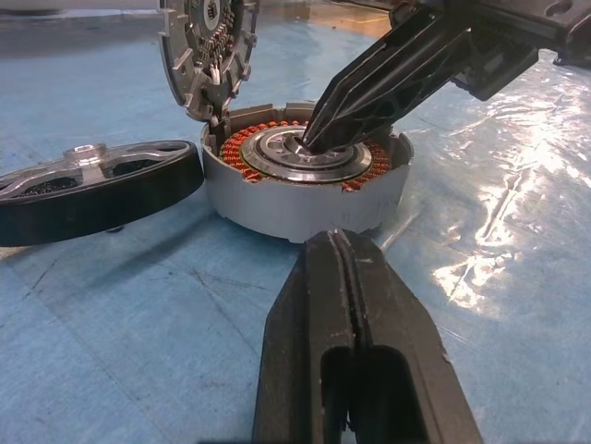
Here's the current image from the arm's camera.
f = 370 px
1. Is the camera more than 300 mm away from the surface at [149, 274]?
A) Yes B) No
B
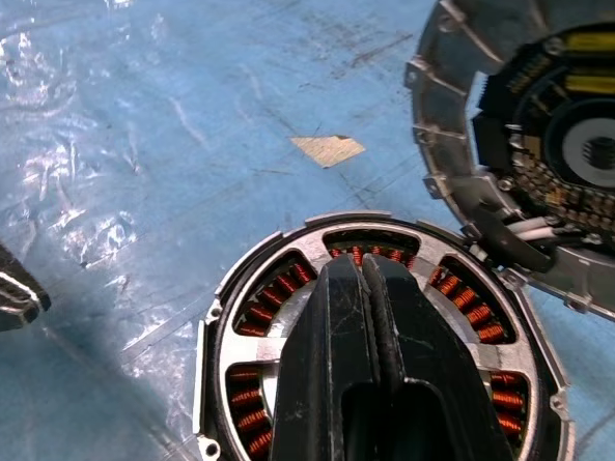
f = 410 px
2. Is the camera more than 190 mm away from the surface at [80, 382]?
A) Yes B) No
B
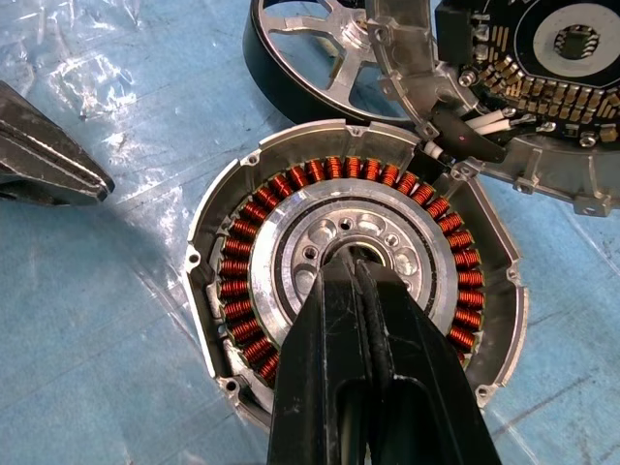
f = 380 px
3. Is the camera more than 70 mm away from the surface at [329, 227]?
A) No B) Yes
B
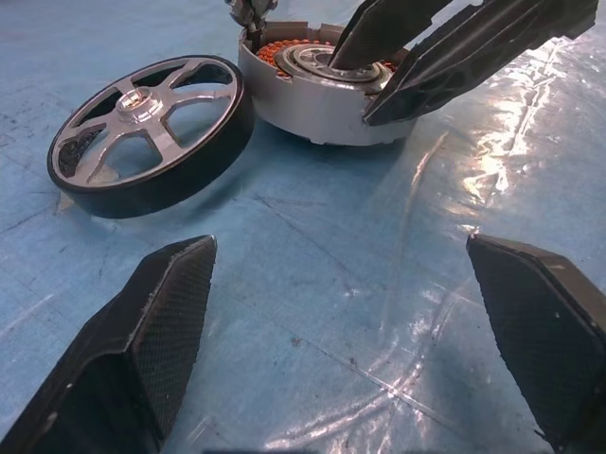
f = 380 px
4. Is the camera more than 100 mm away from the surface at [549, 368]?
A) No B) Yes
A
